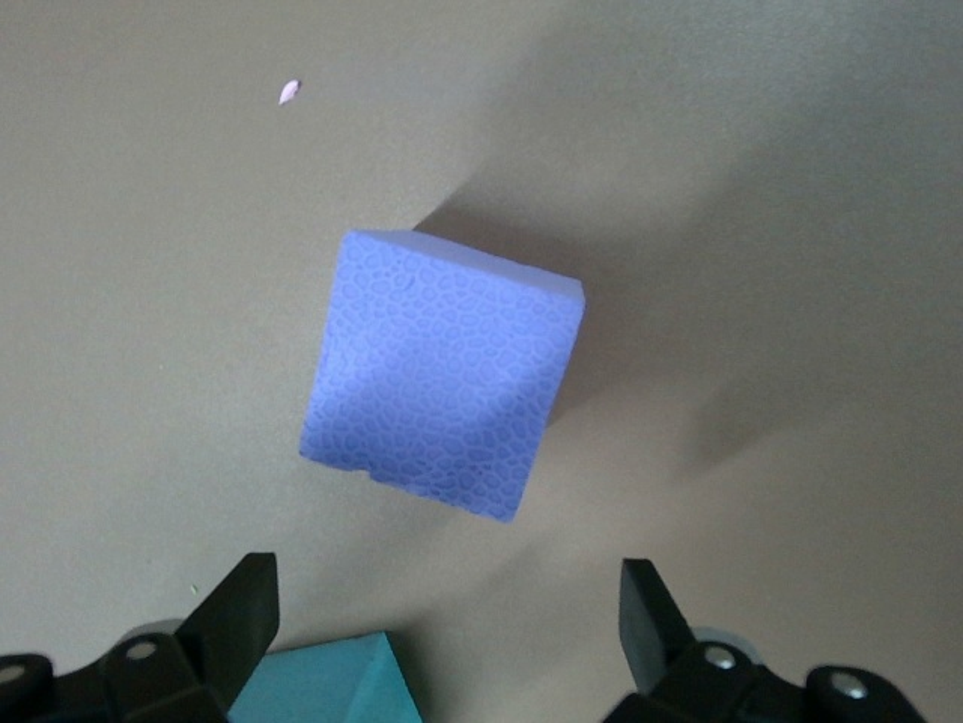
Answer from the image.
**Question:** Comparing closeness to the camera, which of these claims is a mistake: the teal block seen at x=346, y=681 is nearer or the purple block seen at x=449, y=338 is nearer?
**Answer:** the teal block is nearer

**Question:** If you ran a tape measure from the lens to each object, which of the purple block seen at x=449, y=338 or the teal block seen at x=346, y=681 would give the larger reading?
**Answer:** the teal block

